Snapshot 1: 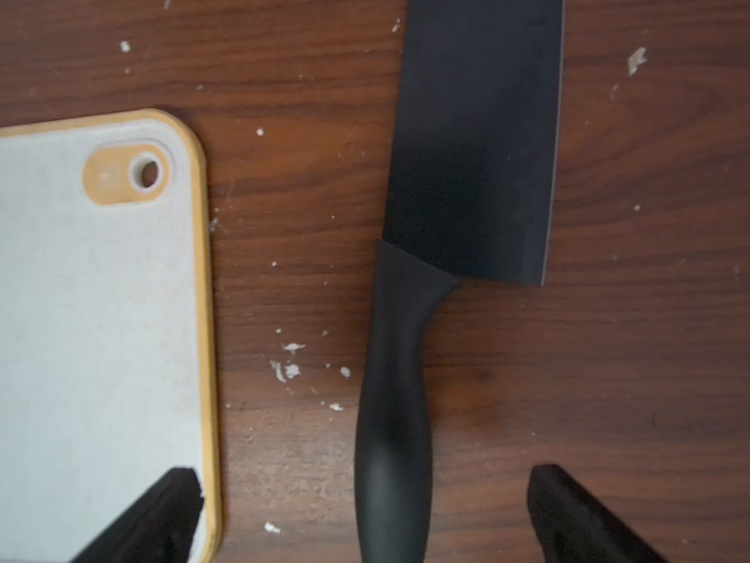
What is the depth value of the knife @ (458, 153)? The knife @ (458, 153) sits about 14.9 cm away.
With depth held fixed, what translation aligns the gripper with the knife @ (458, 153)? 4.7 cm right and 6.6 cm up in the gripper's own frame.
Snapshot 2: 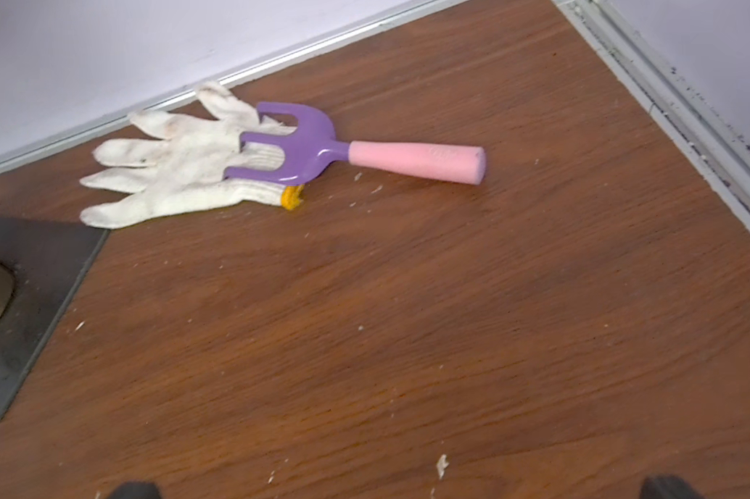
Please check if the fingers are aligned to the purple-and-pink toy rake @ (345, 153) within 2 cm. no
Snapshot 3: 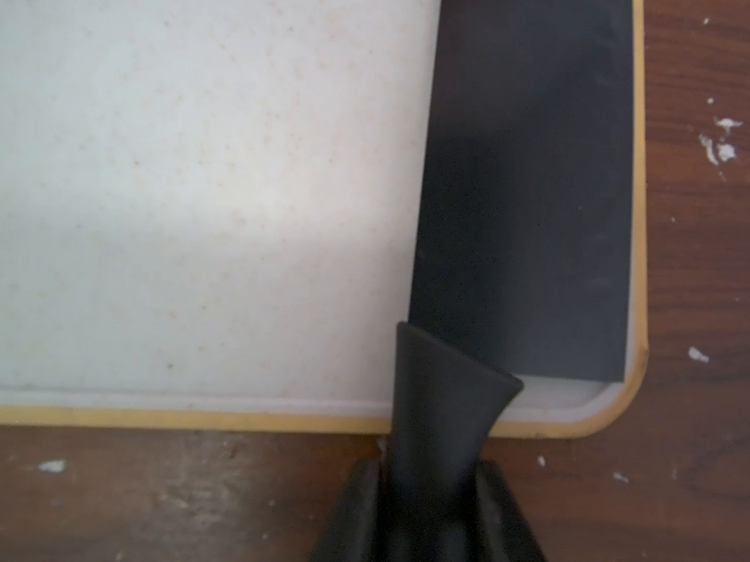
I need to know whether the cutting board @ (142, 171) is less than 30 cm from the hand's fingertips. yes
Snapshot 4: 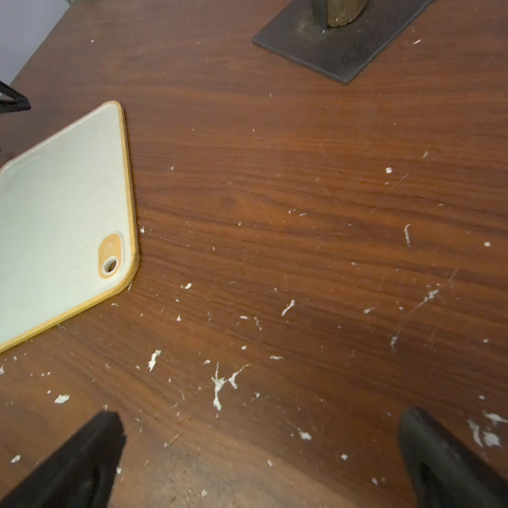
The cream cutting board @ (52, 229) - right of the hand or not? no
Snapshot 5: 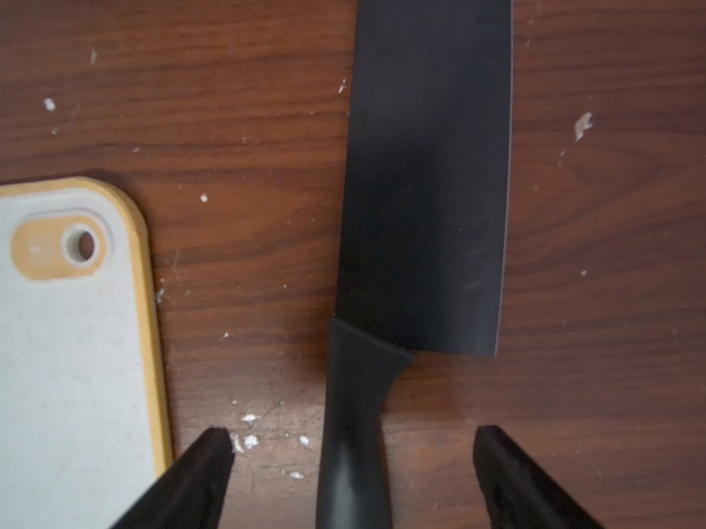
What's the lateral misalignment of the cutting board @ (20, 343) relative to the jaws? Close to 14.3 cm left.
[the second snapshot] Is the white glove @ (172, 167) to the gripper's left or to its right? left
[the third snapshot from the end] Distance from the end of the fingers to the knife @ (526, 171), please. It's 8.8 cm.
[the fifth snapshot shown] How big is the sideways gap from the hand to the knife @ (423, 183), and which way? Looks like 3.5 cm right.
